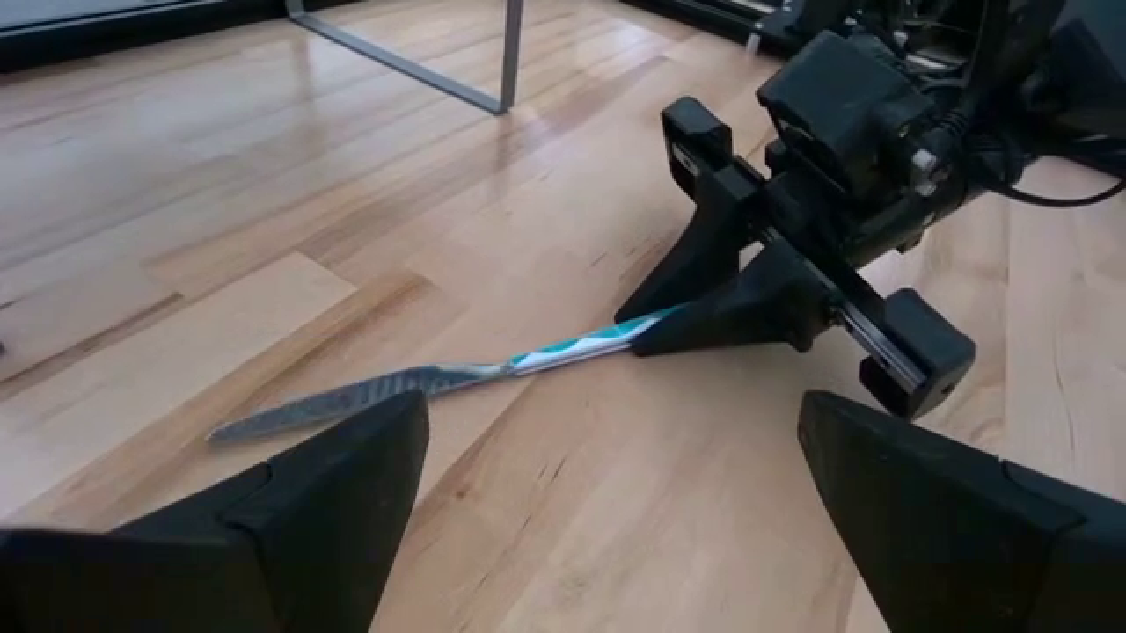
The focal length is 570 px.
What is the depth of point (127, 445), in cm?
19.3
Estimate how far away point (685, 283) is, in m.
0.28
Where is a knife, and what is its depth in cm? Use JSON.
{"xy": [442, 373], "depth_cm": 23.6}
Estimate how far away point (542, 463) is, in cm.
21.7
